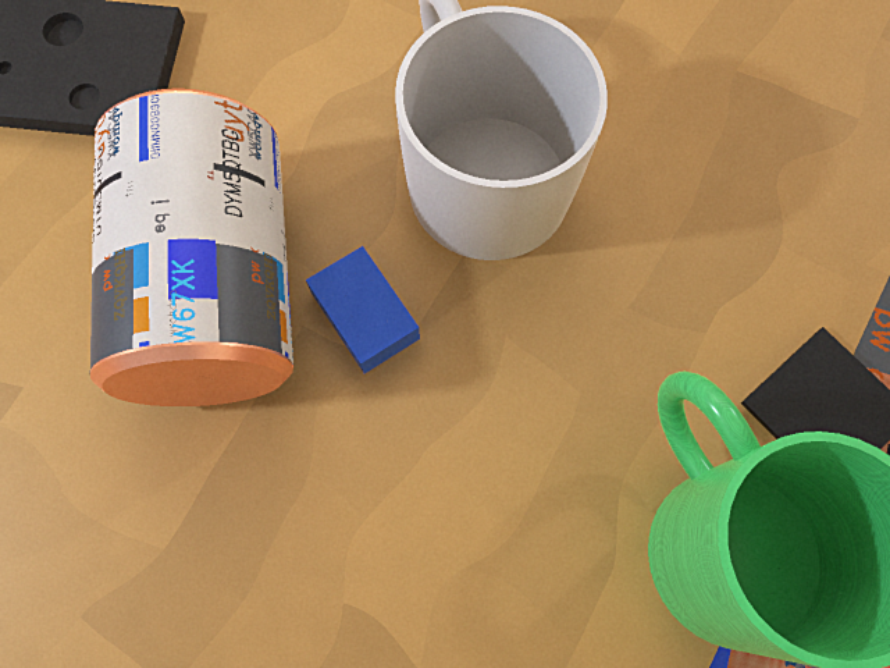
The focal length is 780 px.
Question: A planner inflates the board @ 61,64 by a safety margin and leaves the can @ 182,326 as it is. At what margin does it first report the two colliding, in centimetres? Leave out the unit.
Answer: 2.4

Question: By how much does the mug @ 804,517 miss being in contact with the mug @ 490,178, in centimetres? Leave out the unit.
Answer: 8.2

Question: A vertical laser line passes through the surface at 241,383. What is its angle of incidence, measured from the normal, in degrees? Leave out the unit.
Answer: 90

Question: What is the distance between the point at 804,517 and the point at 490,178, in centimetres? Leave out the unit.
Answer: 19.9

